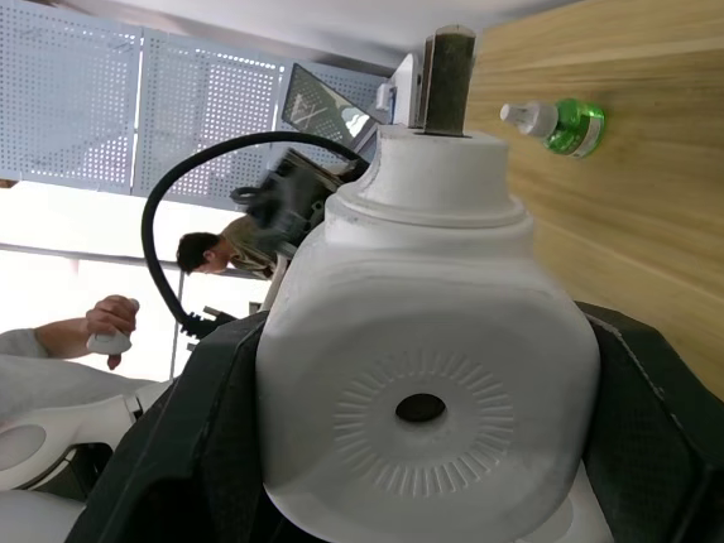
the spot at [437, 412] to the spot at [38, 33] dist (millimetres): 1542
Euclidean distance the spot at [428, 269] to the spot at [51, 19] (millimetres): 1531
real distance the spot at [434, 56] to the spot at [698, 3] (millimetres): 314
depth of the spot at [428, 269] (millimetres): 73
camera-to-spot at [51, 19] distance (millimetres): 1228
